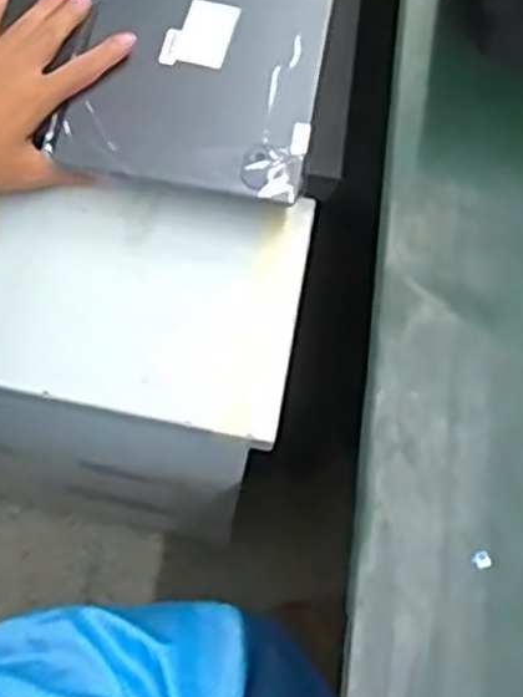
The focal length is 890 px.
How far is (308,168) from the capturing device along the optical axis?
0.590m

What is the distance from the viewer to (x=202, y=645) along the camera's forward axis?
0.609 m

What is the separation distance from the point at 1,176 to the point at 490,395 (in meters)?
0.334

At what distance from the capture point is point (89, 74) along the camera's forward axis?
0.586 m

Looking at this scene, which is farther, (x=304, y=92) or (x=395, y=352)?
(x=304, y=92)

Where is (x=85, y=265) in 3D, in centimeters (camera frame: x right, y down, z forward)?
(-11.9, -5.6, 59.3)

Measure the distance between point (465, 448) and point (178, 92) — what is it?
1.033 feet

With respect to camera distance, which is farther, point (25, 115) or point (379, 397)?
point (25, 115)

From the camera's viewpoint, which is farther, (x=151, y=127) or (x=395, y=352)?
(x=151, y=127)

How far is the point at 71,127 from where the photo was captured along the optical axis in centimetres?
58.5

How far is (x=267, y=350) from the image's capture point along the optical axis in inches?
23.15

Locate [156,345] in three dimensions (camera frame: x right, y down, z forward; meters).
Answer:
(-0.069, -0.003, 0.588)

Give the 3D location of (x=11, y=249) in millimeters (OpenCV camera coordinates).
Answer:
(-168, -67, 590)

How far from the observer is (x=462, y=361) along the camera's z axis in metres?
0.458

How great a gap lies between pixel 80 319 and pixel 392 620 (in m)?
0.279

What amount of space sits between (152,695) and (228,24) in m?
0.445

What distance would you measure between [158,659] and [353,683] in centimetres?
20.4

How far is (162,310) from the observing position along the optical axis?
593mm

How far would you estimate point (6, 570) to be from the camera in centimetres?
107.3

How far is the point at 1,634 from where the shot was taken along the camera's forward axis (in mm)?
621

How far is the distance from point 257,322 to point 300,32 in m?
0.212
